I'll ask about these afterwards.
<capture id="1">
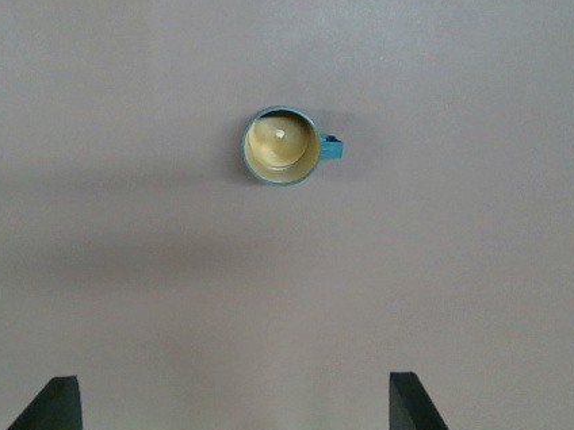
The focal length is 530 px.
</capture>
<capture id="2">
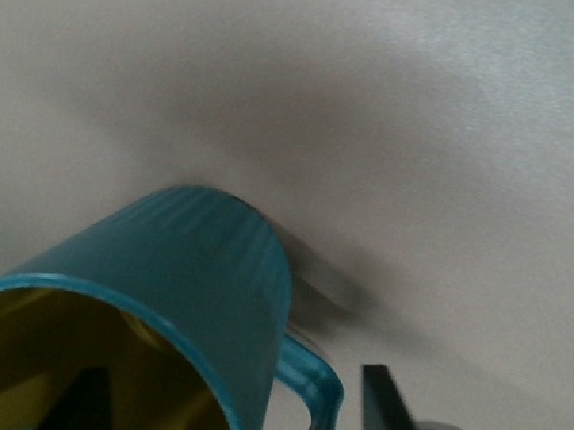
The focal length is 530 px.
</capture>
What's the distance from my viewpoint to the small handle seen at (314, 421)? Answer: 20.1 cm
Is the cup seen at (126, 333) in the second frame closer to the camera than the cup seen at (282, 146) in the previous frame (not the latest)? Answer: yes
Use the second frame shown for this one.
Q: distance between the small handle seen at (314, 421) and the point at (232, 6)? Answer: 15.5 cm
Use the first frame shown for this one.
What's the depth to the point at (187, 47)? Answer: 60.3 cm
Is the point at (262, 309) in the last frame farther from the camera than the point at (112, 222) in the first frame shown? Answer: no
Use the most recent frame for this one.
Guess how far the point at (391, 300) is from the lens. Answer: 19.6 cm
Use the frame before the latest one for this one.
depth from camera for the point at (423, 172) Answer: 64.4 cm
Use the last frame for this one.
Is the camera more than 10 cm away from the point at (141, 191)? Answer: yes
